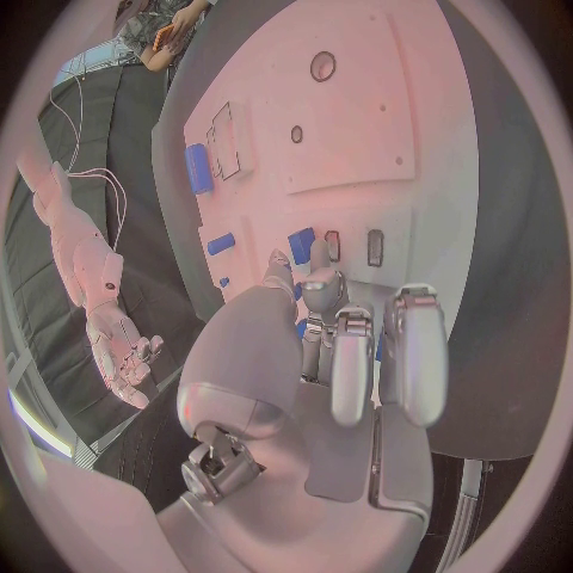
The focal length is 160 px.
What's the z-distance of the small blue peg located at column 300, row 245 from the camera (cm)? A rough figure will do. The small blue peg located at column 300, row 245 sits about 13 cm away.
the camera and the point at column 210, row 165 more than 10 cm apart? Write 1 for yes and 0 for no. 1
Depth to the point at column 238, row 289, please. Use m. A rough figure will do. Close to 0.27 m.
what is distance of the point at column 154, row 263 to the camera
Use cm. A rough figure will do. That's 86 cm.
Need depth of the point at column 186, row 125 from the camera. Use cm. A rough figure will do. Depth: 21 cm.
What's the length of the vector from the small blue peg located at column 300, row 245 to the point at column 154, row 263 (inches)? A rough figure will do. I get 46 in.
